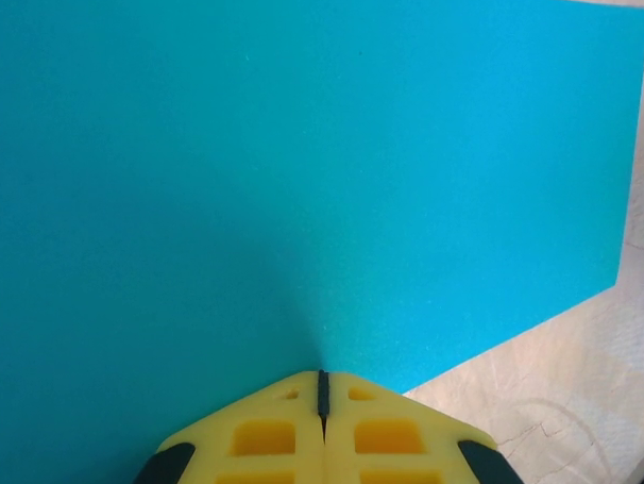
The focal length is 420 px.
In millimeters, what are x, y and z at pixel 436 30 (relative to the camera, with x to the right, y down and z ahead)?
(25, -45, 89)

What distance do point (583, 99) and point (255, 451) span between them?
137mm

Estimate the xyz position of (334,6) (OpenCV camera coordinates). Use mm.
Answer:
(2, -42, 74)

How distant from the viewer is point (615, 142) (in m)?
0.149

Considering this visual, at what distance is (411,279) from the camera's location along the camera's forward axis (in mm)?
103

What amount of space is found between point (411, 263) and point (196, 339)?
2.11 inches

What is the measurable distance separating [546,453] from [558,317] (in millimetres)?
77

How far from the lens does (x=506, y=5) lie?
9.9 cm

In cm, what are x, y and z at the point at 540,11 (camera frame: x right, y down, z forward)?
(5.7, -6.0, 10.7)

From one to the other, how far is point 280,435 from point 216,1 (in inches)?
2.78

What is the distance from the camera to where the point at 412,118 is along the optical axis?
0.299 feet

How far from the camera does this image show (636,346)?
0.229m

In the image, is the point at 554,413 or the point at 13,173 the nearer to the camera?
the point at 13,173

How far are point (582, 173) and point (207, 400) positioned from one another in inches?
5.44

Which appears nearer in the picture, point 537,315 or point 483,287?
point 483,287

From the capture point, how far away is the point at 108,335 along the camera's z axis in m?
0.064

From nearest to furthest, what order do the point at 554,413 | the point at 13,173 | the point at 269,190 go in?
1. the point at 13,173
2. the point at 269,190
3. the point at 554,413

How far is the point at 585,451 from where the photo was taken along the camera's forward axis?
0.226 meters

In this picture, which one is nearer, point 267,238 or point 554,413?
point 267,238

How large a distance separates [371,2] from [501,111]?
49 millimetres

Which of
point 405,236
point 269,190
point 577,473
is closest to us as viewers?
point 269,190

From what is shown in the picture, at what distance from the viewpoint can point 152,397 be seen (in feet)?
0.230

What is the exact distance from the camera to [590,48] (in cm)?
12.5
